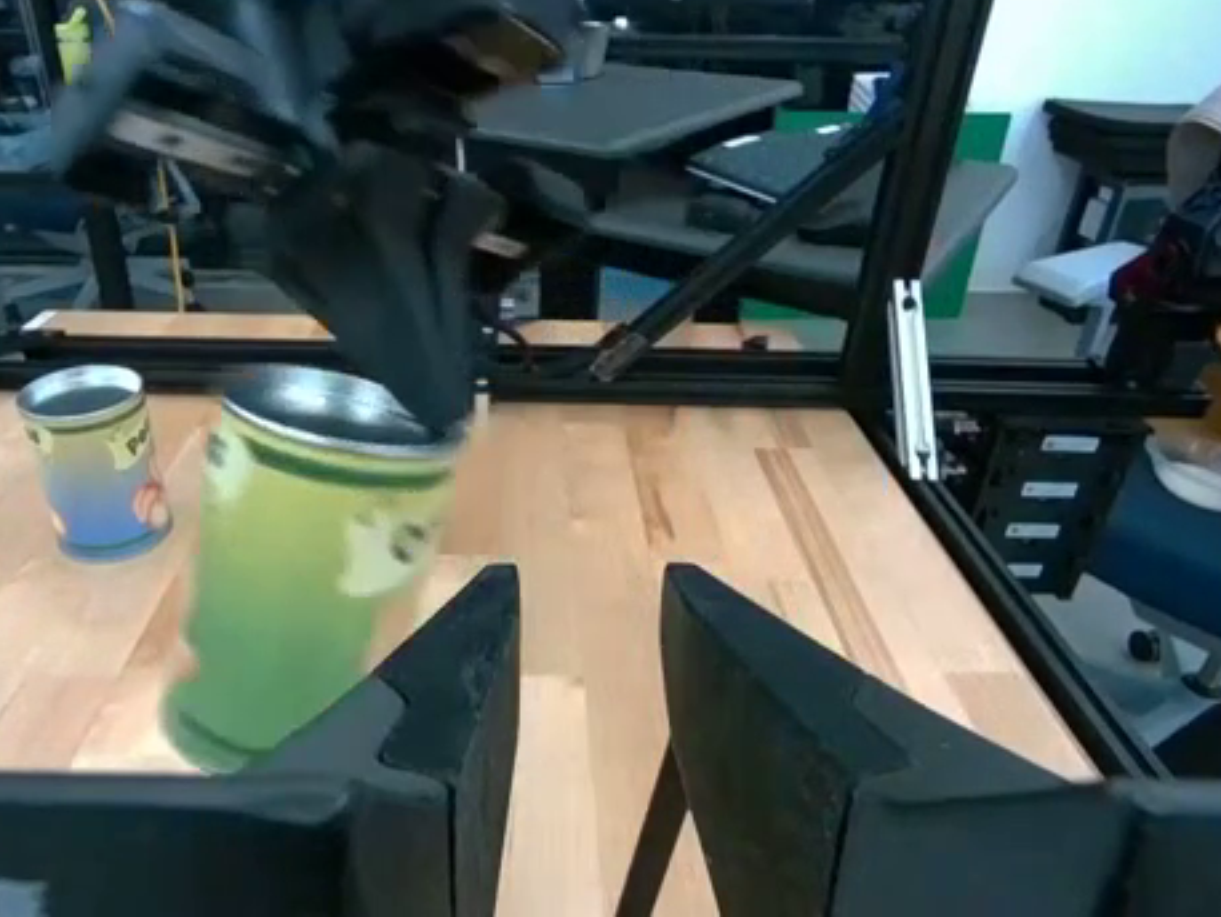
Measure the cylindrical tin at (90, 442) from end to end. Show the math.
Actual span ≈ 11.7 cm
Edges: (72, 367), (120, 559)
Span in pixels = √((120 − 72)² + (559 − 367)²) = 198 px
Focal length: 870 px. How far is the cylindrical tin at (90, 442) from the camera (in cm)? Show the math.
Depth = focal length × actual span / span in pixels = 870 × 11.7 / 198 = 51.4 cm
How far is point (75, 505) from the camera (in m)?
0.50
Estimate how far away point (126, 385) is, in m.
0.50
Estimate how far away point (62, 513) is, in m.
0.50
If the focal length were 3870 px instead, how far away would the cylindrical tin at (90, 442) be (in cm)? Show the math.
Depth = focal length × actual span / span in pixels = 3870 × 11.7 / 198 = 228.7 cm
